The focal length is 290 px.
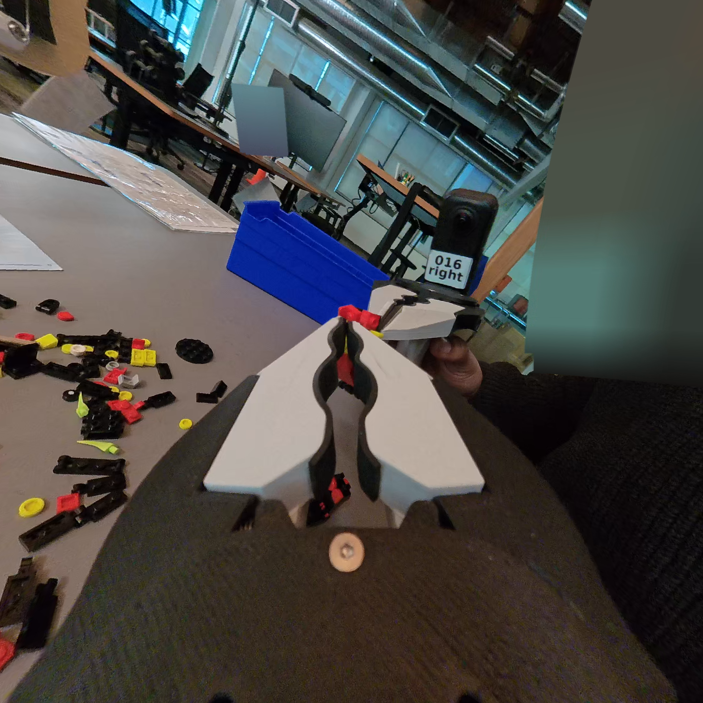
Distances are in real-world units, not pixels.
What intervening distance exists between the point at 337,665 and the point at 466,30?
5.209 m

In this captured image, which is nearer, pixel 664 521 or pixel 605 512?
pixel 664 521

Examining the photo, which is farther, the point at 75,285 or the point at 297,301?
the point at 297,301

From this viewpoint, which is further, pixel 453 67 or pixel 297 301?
pixel 453 67

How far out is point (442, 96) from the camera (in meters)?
4.298

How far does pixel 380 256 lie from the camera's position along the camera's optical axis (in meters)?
1.692

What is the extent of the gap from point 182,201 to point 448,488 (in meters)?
0.704

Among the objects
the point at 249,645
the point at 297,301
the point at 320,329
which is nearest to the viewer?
the point at 249,645

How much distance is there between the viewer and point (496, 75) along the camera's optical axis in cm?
338.9

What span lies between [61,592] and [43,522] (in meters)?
0.031

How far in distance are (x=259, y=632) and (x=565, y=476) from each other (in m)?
0.261

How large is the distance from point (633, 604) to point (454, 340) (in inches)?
6.68

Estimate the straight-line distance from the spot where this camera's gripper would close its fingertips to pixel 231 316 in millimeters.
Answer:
256

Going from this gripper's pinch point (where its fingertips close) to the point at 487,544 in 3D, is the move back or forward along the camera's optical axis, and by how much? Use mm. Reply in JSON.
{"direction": "back", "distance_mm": 98}

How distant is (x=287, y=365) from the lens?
0.101 metres

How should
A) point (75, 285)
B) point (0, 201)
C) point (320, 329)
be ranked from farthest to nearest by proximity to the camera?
point (0, 201)
point (75, 285)
point (320, 329)

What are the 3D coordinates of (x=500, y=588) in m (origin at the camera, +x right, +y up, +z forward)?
(0.023, -0.037, 0.046)

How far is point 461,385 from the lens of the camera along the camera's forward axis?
0.875ft

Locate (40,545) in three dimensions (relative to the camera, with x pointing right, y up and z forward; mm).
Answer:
(-135, -84, 128)

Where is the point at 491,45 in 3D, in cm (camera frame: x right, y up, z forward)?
(154.5, 336.1, 324.4)

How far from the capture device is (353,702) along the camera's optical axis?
0.036 m

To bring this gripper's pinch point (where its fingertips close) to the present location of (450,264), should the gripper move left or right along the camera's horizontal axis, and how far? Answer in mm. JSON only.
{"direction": "right", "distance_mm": 90}

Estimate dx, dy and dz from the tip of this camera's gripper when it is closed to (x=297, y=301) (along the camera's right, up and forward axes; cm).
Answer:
(-8.7, 6.7, 32.3)

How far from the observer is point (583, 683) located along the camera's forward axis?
1.49 inches

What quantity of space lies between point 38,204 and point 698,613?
58.3 centimetres

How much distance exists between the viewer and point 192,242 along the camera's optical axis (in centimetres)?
46.2

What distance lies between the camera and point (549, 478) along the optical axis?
23.9 centimetres
